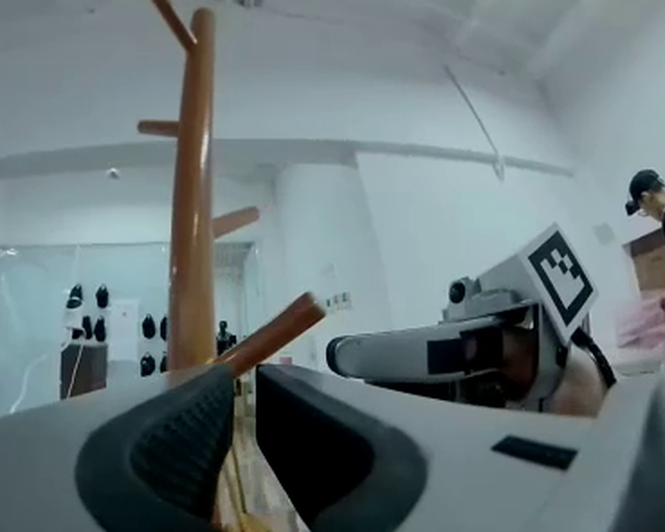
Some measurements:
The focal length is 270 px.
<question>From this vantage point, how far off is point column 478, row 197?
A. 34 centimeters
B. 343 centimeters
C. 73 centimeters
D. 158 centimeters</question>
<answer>D</answer>
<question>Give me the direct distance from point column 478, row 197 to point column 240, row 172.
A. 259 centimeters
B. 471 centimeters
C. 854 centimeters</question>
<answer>A</answer>
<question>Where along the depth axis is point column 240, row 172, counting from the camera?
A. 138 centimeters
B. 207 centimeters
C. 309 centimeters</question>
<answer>C</answer>
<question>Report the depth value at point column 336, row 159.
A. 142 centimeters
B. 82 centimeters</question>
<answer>A</answer>
